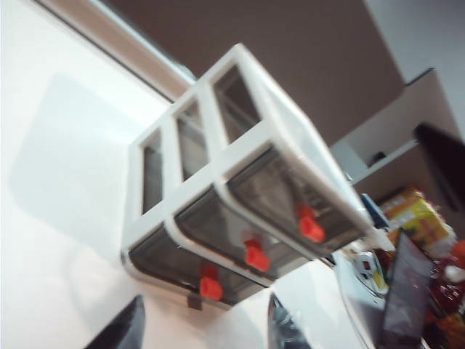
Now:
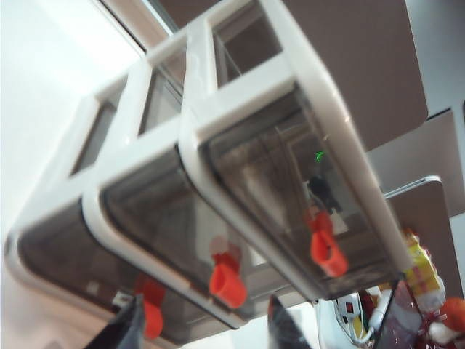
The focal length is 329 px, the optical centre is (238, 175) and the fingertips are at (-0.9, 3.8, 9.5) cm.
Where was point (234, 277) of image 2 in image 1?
[260, 253]
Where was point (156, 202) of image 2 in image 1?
[206, 217]
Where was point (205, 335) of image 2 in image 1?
[248, 295]
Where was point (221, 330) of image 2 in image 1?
[258, 290]
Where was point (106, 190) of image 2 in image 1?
[177, 216]
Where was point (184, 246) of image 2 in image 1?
[225, 239]
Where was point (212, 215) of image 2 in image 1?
[239, 219]
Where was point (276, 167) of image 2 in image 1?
[272, 186]
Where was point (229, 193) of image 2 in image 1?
[248, 206]
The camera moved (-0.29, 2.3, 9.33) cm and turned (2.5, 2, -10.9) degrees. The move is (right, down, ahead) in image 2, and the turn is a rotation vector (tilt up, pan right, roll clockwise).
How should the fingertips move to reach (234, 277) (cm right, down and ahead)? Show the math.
Same point in image 1: (260, 253)
Lens distortion: small
Corrected for the turn = (260, 253) rotated by (-2.5, -2, 10.9) degrees = (232, 270)
Parallax in y = 270 - 277 = -7 px, too small to triangulate
Depth by eye ≈ 15.5 cm
Right of the camera = (x - centre x) * depth / focal length = (234 - 238) * 15.5 / 329 = -0.2 cm
Down from the camera = (y - centre y) * depth / focal length = (277 - 175) * 15.5 / 329 = 4.8 cm
From the fingertips = (right, down, depth) - fingertips = (-0.2, 4.8, 15.5) - (-0.9, 3.8, 9.5) = (0.7, 1.0, 6.0) cm
Between the fingers? no
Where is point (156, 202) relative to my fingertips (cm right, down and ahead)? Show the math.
Same point in image 1: (206, 217)
Lens distortion: small
Corrected for the turn = (206, 217) rotated by (-2.5, -2, 10.9) degrees = (185, 224)
Parallax in x = 185 - 156 = 29 px
Pixels from centre = 185 - 238 = -53 px
Depth = (focal length * move right - pixels from centre * move ahead) / parallax = (329 * (-0.29) - (-53) * 9.33) / 29 = (-95.41 - (-494.49)) / 29 = 399.08 / 29 = 13.8 cm
Right of the camera = (x - centre x) * depth / focal length = (156 - 238) * 13.8 / 329 = -3.4 cm
Down from the camera = (y - centre y) * depth / focal length = (202 - 175) * 13.8 / 329 = 1.1 cm
From the fingertips = (right, down, depth) - fingertips = (-3.4, 1.1, 13.8) - (-0.9, 3.8, 9.5) = (-2.5, -2.7, 4.3) cm
Between the fingers? no
